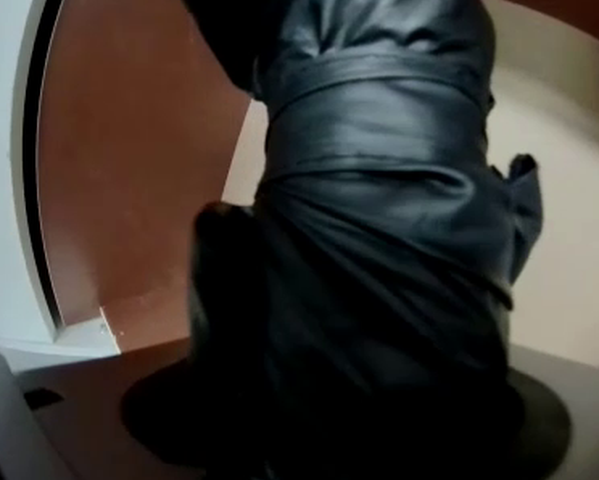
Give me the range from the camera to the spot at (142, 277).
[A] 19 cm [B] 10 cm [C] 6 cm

A

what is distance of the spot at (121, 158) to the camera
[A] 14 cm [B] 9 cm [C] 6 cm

A

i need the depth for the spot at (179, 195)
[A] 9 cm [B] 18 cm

B

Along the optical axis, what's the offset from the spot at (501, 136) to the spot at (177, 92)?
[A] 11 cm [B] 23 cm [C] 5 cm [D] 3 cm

C

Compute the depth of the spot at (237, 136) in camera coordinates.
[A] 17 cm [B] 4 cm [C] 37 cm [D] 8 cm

A

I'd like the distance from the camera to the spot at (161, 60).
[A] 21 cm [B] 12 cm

B

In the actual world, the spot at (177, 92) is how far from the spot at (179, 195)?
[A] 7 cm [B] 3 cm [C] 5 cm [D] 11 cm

A

